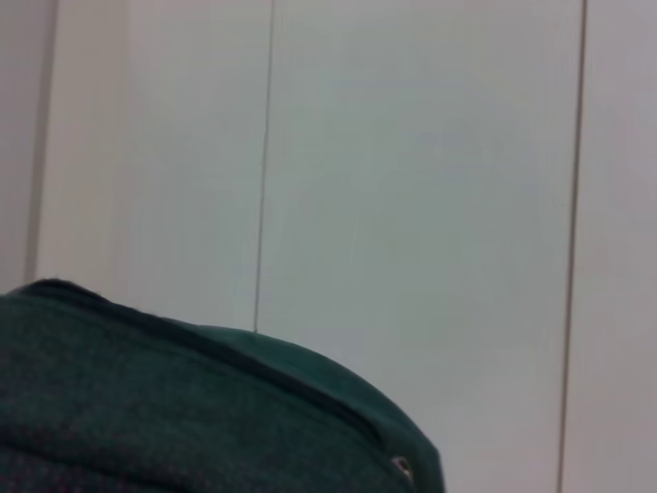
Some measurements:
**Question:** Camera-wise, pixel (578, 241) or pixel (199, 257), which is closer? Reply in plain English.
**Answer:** Pixel (578, 241) is closest.

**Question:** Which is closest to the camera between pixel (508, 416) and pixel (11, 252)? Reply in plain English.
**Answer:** The nearer one is pixel (508, 416).

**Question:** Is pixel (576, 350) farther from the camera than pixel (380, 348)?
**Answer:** No.

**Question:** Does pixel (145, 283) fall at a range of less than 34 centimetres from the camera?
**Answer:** No.

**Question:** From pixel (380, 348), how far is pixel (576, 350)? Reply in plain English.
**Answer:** Around 17.7 centimetres.

